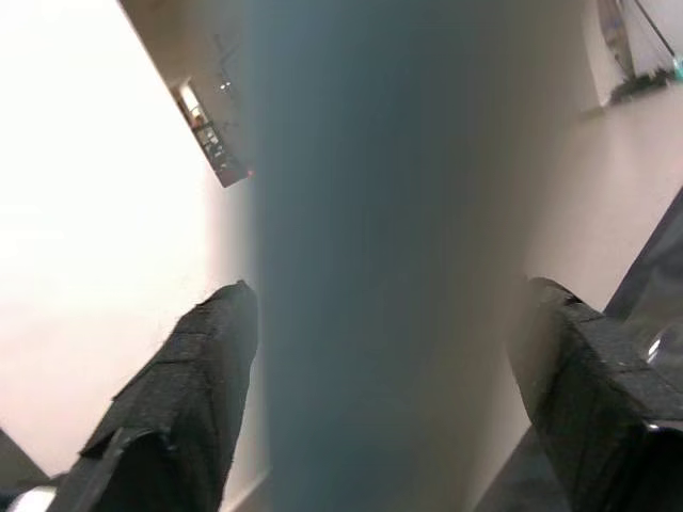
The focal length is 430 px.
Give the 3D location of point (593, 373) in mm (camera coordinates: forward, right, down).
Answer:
(68, 41, 20)

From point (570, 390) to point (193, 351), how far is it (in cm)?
6.4

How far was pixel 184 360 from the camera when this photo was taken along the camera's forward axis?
0.232 ft

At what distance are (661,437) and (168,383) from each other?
2.73 inches

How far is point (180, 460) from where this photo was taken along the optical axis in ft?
0.214

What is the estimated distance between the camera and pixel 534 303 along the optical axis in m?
0.089

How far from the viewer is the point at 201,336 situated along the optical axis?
0.253 ft

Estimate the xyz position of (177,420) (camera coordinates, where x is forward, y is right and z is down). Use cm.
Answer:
(6.2, -2.3, 2.5)

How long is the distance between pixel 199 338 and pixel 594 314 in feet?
0.239

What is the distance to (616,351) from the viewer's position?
71mm

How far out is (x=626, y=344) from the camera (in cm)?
7.3

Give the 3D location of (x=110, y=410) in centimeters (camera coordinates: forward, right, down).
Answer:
(6.6, -3.5, 2.5)

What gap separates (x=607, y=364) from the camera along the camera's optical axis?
6.8 cm

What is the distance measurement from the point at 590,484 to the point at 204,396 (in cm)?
6.1

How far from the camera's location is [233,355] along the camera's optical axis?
8.2cm

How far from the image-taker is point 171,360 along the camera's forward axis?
7.1cm

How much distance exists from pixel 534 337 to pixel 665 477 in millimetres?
30
